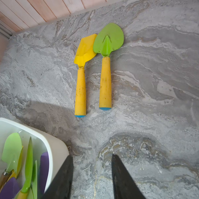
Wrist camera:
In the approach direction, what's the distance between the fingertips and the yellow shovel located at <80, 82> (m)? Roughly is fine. about 0.17 m
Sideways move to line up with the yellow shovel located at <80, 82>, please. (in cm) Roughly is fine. 3 cm to the left
